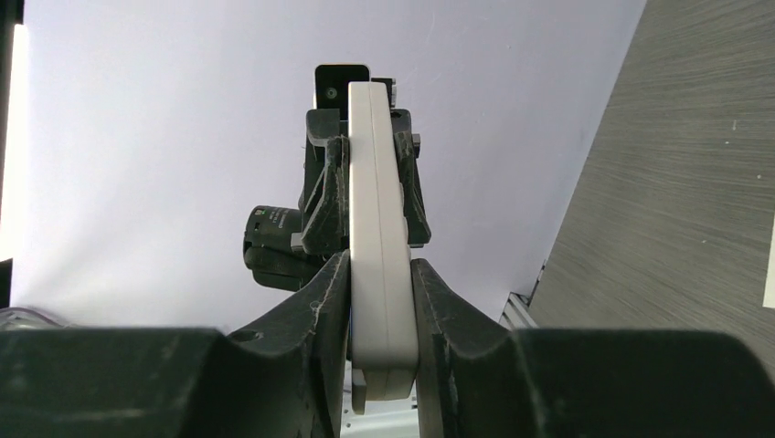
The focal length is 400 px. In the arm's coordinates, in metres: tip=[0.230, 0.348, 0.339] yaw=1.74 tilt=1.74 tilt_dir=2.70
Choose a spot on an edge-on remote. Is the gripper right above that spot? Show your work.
Edge-on remote: at (376, 227)
Spot straight below the gripper: right of the picture
Offset right in the picture ≈ 0.016 m (measured in the arm's xy plane; from this camera angle, the point appears left of the landing spot)
Offset up in the picture ≈ -0.011 m
Picture right, in the arm's axes = (cos(yaw), sin(yaw)) = (cos(1.74), sin(1.74)) = (-0.168, 0.986)
Picture up, in the arm's axes = (-sin(yaw), cos(yaw)) = (-0.986, -0.168)
Move = offset right × picture right + offset up × picture up = 0.016 × (-0.168, 0.986) + (-0.011) × (-0.986, -0.168) = (0.008, 0.018) m
Goal = tip + move = (0.230, 0.348) + (0.008, 0.018) = (0.238, 0.366) m
Distance to move = √(0.008² + 0.018²) = 0.01970 m
Lined up (within 0.02 m)? 0.01970 < 0.02, so yes
